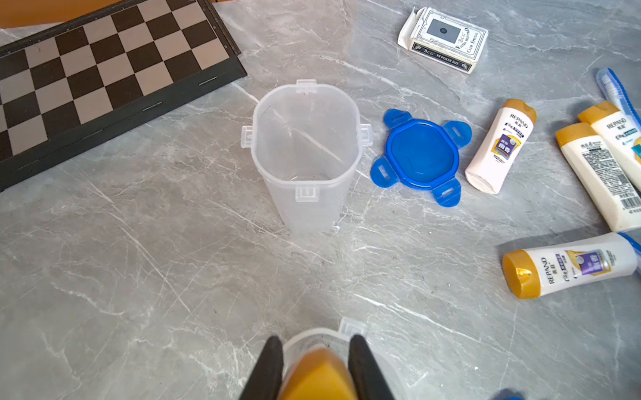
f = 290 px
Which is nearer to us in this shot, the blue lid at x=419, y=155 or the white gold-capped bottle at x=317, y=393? the white gold-capped bottle
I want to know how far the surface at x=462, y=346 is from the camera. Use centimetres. 28.2 cm
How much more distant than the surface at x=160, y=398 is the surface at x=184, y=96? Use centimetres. 9.0 cm
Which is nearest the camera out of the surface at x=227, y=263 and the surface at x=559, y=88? the surface at x=227, y=263
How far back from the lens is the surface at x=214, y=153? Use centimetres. 34.3 cm
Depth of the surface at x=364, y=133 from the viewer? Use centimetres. 20.1 cm
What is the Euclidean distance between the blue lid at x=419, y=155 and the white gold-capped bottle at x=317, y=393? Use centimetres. 30.8 cm
